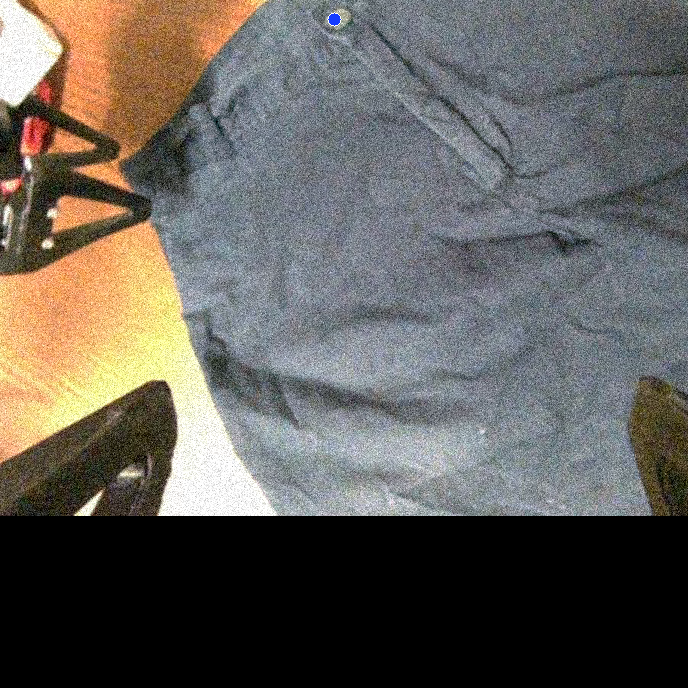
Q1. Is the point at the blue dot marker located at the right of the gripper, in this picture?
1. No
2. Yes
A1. 1.

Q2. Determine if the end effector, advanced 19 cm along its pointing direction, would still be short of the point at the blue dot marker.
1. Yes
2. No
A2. 1.

